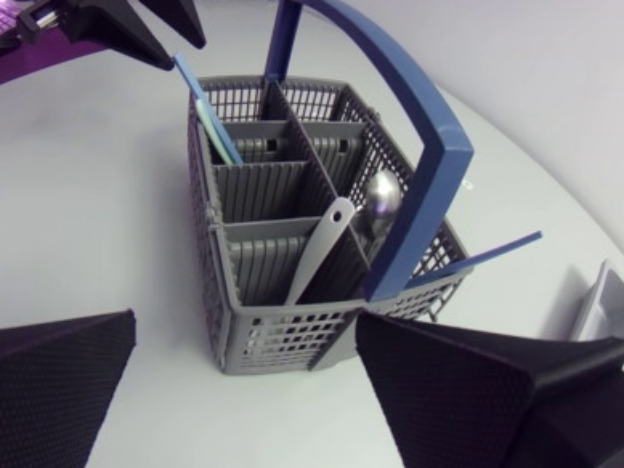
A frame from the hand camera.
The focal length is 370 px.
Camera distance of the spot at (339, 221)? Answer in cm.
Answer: 20.7cm
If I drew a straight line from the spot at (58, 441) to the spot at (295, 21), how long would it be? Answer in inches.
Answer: 11.6in
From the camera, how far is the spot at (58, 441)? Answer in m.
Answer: 0.049m
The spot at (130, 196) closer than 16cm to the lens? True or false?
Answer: false
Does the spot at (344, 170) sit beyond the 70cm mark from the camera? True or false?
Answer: false
